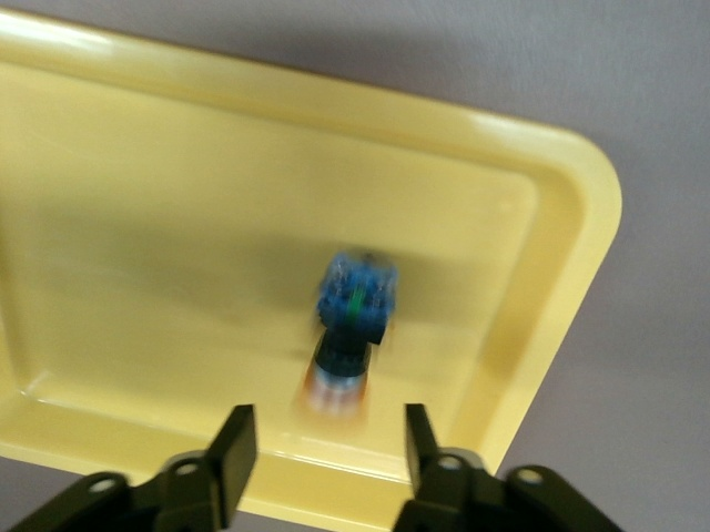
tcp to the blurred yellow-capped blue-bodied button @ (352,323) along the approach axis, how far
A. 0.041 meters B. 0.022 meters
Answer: A
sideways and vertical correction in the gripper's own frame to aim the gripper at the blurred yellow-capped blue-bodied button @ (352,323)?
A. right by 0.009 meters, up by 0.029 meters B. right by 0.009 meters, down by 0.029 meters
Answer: A
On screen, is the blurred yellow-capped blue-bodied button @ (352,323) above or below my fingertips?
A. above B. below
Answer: A
